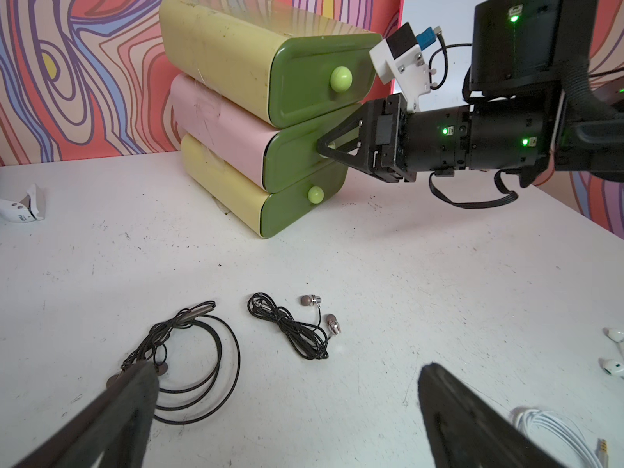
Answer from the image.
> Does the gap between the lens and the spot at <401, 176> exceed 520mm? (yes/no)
no
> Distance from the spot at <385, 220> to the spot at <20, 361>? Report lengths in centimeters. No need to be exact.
It comes to 46cm.
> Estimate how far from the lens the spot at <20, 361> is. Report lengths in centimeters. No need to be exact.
Estimated at 22cm.
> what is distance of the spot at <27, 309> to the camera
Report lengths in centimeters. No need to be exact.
The camera is 25cm from the spot at <27, 309>.
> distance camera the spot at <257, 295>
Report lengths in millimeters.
Estimated at 290mm.
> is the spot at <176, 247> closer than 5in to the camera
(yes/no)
no
